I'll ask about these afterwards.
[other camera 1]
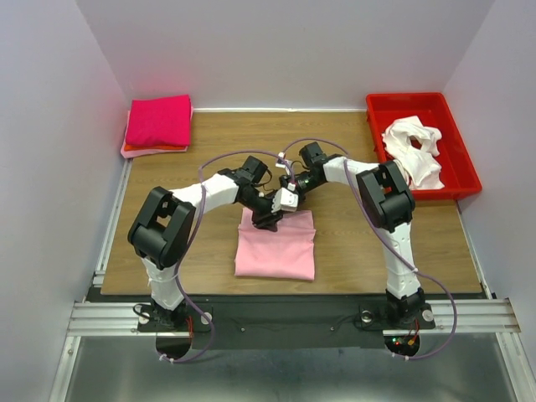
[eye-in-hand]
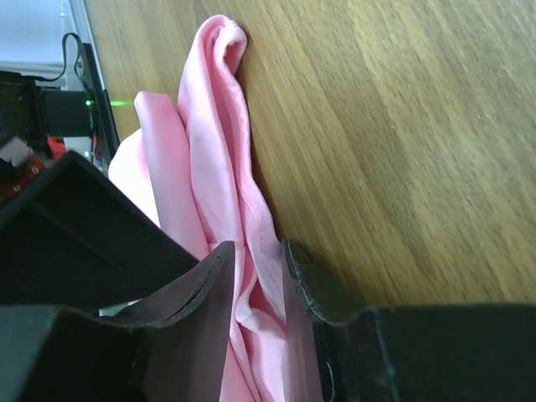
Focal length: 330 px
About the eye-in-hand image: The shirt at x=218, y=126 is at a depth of 16.6 centimeters.
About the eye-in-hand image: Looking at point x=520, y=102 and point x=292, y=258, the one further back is point x=292, y=258.
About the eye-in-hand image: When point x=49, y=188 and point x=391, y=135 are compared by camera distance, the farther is point x=49, y=188.
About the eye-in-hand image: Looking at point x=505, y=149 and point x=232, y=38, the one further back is point x=232, y=38.
